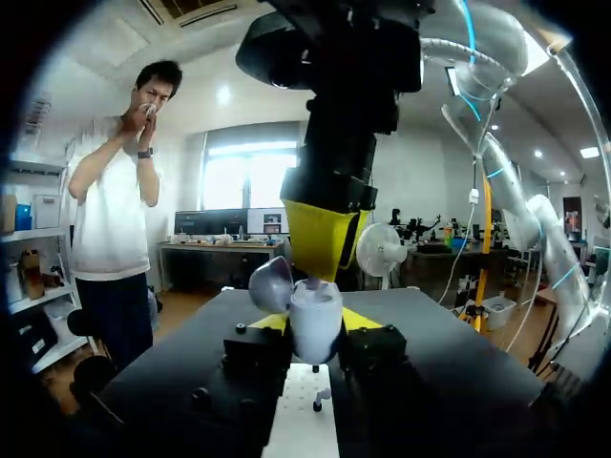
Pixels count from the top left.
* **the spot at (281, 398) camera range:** 0.195 m
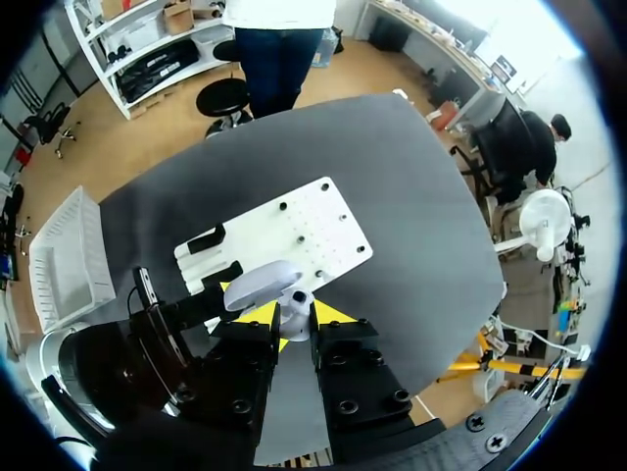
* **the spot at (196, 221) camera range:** 0.321 m
